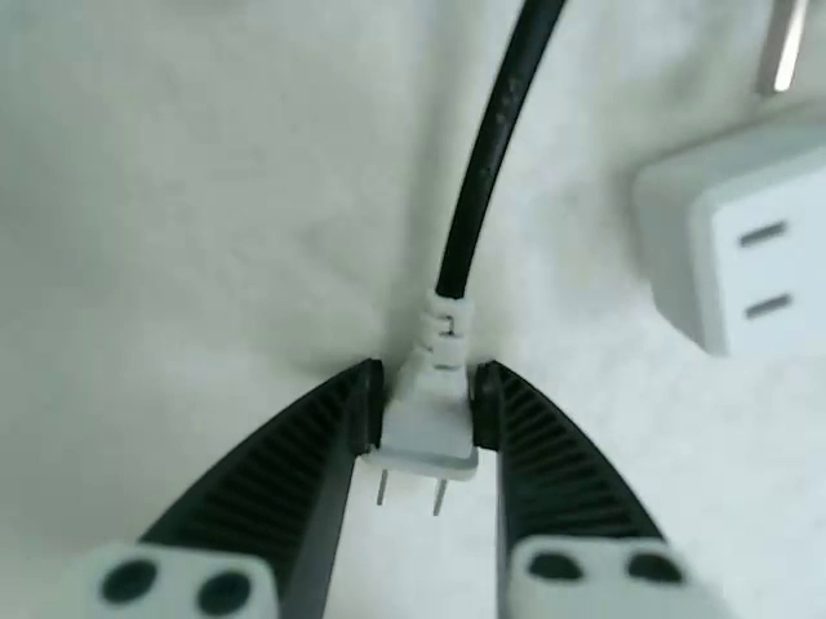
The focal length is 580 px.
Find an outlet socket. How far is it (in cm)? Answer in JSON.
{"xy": [738, 252], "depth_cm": 8.4}
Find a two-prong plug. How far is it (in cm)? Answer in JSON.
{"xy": [434, 426], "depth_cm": 12.0}
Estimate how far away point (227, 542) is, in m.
0.08
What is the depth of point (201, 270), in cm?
11.1
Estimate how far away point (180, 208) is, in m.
0.10
